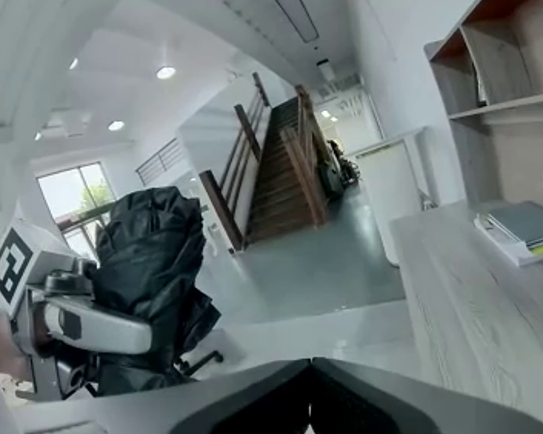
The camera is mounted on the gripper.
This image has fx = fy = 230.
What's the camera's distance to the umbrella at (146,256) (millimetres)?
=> 177 mm or so.
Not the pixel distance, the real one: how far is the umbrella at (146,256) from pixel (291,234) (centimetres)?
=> About 304.6 cm, straight-line.
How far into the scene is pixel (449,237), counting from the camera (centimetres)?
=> It's roughly 58.3 cm from the lens.
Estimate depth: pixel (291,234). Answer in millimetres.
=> That's 3193 mm.
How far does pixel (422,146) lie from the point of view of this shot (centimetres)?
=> Pixel (422,146) sits about 167.6 cm away.
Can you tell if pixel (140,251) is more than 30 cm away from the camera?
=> No
